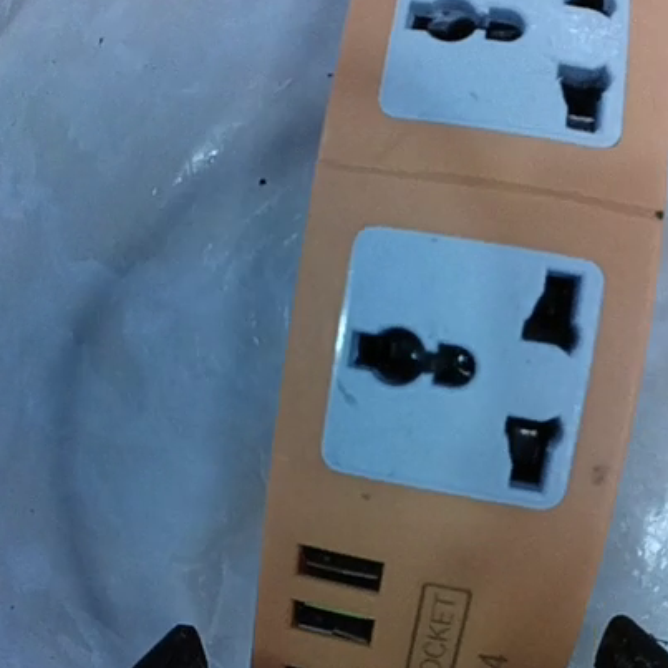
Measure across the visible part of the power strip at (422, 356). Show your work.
Real span: about 4.7 cm
Endpoints: (291, 337), (639, 388)
Span in the image = sqrt((639 - 291)^2 + (388 - 337)^2) = 352 px
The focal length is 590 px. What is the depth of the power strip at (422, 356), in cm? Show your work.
Depth = focal length * real span / span in the image = 590 * 4.7 / 352 = 7.9 cm
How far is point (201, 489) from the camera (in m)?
0.118
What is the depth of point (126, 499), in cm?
12.1
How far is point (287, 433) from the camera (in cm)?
8.0
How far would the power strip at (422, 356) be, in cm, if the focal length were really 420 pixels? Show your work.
Depth = focal length * real span / span in the image = 420 * 4.7 / 352 = 5.6 cm
